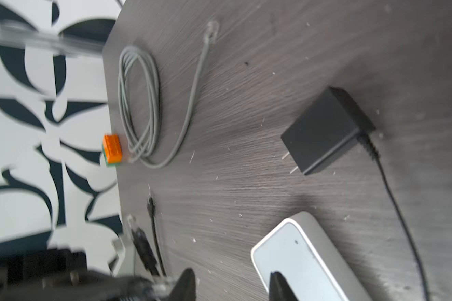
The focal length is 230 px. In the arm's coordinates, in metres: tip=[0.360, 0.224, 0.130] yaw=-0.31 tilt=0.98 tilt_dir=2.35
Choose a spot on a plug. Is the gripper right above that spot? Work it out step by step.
Plug: at (333, 124)
Spot straight below the gripper: (355, 219)
Gap right in the image ≈ -0.003 m
Gap up in the image ≈ 0.062 m
Image right, in the arm's axes = (cos(yaw), sin(yaw)) = (cos(-0.31), sin(-0.31)) = (0.952, -0.305)
Image up, in the arm's axes = (-sin(yaw), cos(yaw)) = (0.305, 0.952)
Move = gap right · image right + gap up · image up = -0.003 · (0.952, -0.305) + 0.062 · (0.305, 0.952) = (0.016, 0.060) m
Target = tip + move = (0.360, 0.224) + (0.016, 0.060) = (0.376, 0.284) m
Distance to move = √(0.016² + 0.060²) = 0.062 m
Lined up (within 0.02 m)? 0.062 ≥ 0.02, so no
